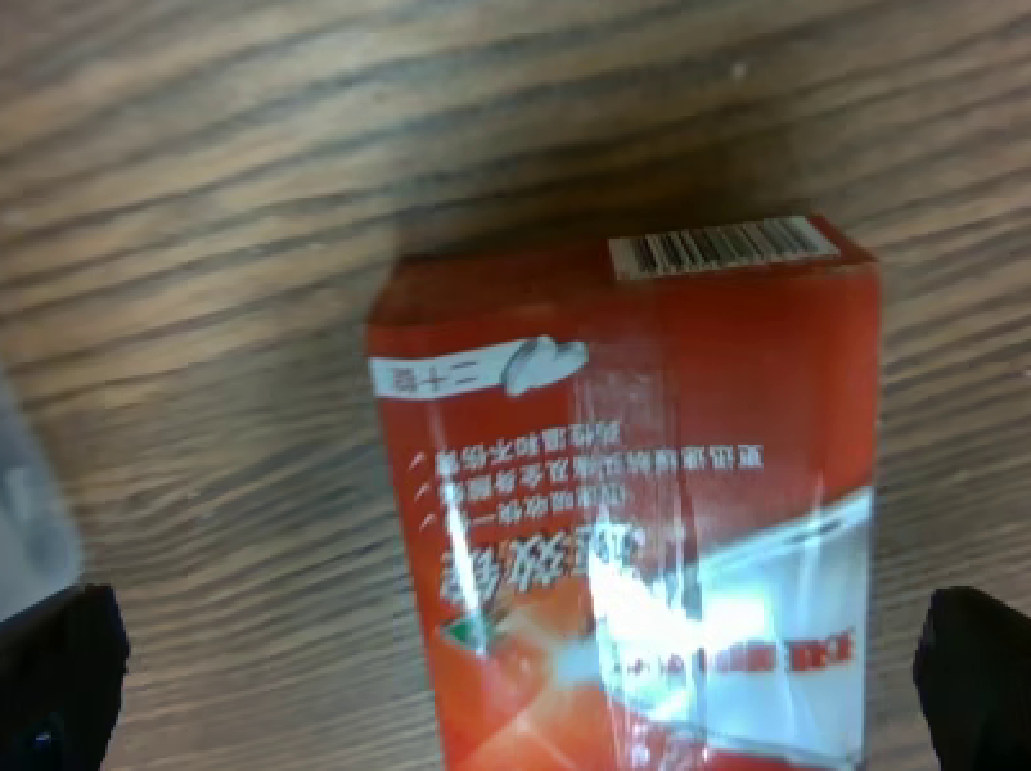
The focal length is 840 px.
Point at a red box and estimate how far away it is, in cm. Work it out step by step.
Position in the image: (628, 379)
Edge pixels: (403, 536), (869, 490)
Span in the image = sqrt((869 - 403)^2 + (536 - 490)^2) = 468 px
Actual span ≈ 6.7 cm
Distance from the camera = focal length * actual span / span in the image = 840 * 6.7 / 468 = 12.0 cm
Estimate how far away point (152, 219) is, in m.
0.143
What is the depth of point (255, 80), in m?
0.135
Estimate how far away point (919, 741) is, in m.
0.170
